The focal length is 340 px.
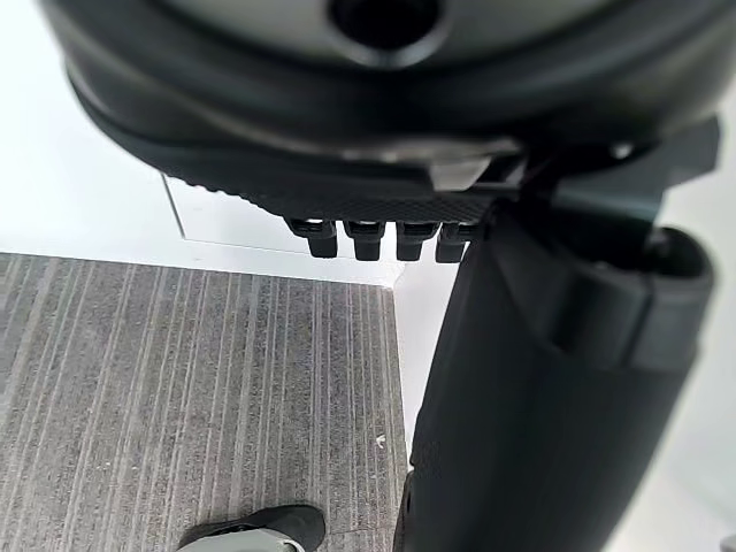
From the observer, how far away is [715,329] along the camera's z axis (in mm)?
191

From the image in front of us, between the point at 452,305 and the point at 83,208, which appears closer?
the point at 452,305

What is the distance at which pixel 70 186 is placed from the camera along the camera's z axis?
44.7 cm

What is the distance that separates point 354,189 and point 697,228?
0.241 m

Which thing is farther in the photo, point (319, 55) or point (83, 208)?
point (83, 208)

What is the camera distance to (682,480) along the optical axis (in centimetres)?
20.3

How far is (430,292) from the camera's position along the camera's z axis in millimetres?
569

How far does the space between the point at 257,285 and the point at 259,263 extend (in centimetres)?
4.7

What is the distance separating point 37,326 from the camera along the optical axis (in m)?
0.528

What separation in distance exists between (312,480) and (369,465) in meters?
0.099

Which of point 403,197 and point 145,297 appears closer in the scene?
point 403,197

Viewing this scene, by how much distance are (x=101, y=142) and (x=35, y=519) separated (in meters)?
0.493

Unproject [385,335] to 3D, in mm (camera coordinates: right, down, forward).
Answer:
(5, 86, 701)

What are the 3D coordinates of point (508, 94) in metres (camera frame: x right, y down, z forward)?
(0.016, -0.026, 0.045)

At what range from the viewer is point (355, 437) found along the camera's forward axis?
1.989ft

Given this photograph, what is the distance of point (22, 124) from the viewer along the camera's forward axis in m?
0.362

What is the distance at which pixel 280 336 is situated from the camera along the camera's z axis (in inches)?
24.99
